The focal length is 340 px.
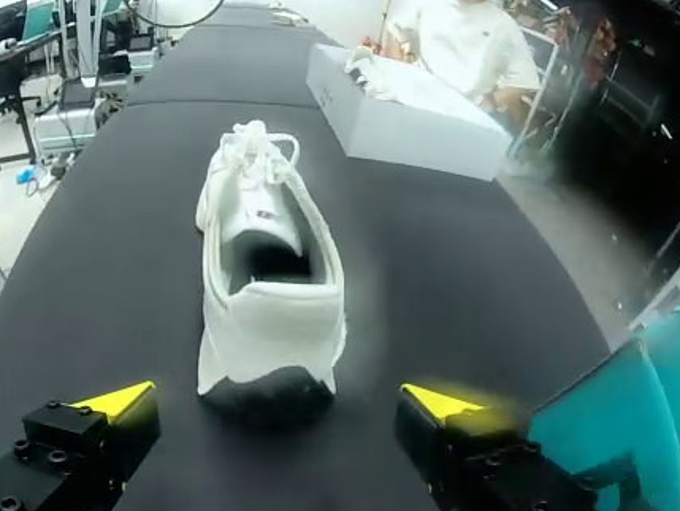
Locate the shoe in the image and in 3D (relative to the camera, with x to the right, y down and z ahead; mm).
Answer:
[260,265], at (-52, 7, 216)

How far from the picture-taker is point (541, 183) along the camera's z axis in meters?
2.953

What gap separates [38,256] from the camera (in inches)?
8.88

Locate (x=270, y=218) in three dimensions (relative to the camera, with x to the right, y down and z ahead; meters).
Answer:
(-0.045, -0.025, 0.215)

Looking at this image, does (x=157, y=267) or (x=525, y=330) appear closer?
(x=157, y=267)

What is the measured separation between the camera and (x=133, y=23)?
2.433m

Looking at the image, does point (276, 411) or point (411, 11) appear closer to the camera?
point (276, 411)

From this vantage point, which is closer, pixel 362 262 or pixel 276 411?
pixel 276 411

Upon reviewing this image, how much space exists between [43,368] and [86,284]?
0.282 ft

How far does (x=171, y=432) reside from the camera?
0.565 feet

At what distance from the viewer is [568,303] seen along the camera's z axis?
381mm

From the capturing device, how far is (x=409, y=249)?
361mm

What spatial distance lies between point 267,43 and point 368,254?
107.3cm

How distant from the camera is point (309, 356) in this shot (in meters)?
0.155

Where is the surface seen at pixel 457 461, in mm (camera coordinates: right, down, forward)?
(30, 47, 64)

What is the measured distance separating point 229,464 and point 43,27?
2604 mm

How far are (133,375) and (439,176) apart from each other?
49.0cm

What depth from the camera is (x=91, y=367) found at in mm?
181
